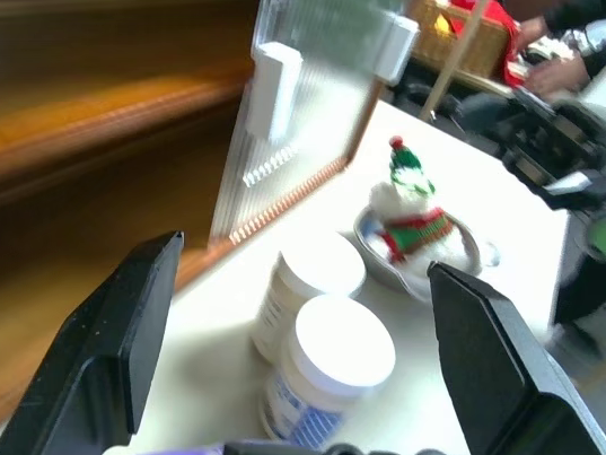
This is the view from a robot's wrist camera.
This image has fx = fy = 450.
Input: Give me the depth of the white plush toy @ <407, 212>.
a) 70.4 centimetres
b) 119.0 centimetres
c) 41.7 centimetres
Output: c
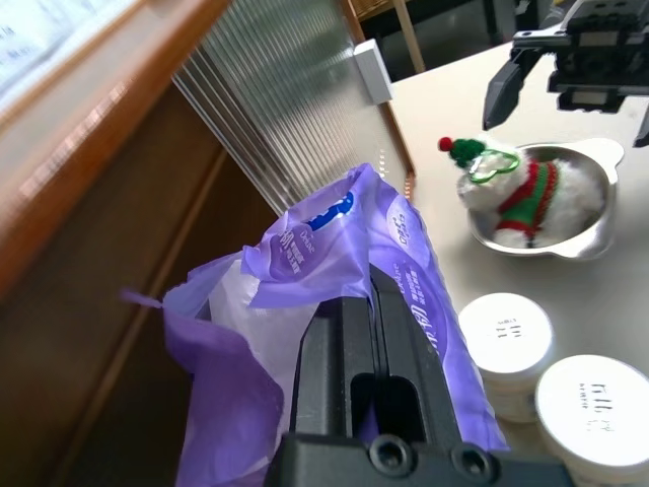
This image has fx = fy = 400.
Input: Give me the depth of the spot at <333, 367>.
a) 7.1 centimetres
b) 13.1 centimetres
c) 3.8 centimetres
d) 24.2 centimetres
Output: a
